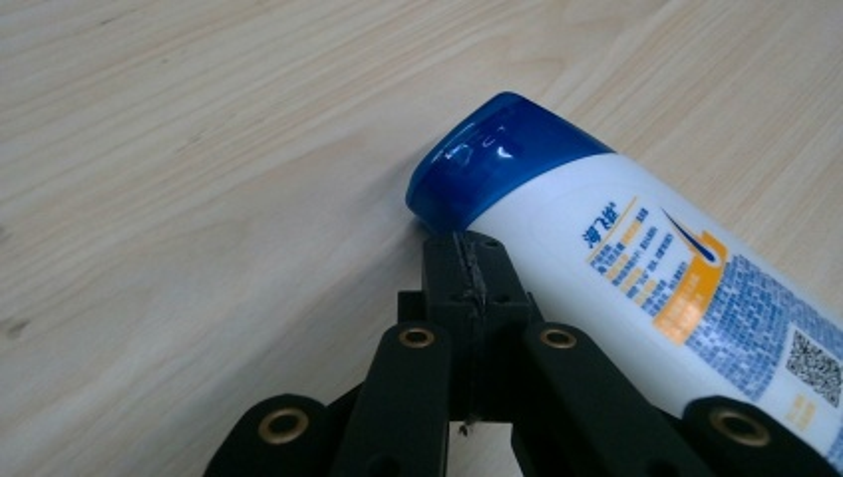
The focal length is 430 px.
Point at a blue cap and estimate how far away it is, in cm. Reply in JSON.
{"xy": [513, 142], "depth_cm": 11.5}
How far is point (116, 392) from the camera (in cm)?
10.6
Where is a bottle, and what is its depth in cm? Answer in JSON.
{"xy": [637, 273], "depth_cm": 10.0}
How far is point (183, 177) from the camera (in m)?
0.130
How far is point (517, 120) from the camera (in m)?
0.117
